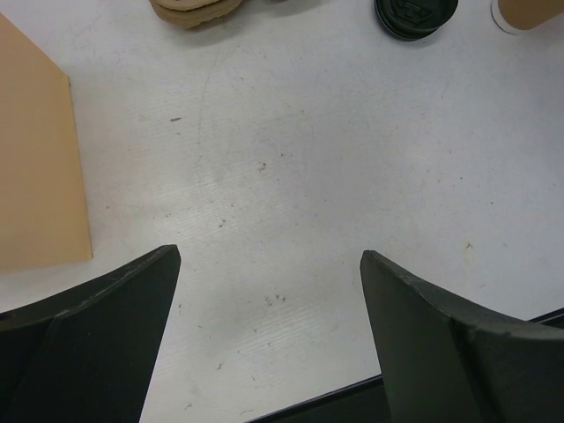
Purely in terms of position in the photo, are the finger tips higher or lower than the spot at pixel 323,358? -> In the photo, the finger tips appear higher than the spot at pixel 323,358.
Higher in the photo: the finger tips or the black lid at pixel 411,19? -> The black lid at pixel 411,19 is higher in the photo.
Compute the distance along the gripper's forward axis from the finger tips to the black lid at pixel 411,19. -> About 35.8 cm, forward only.
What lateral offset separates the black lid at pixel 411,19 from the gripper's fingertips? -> From here, 15.6 cm to the right.
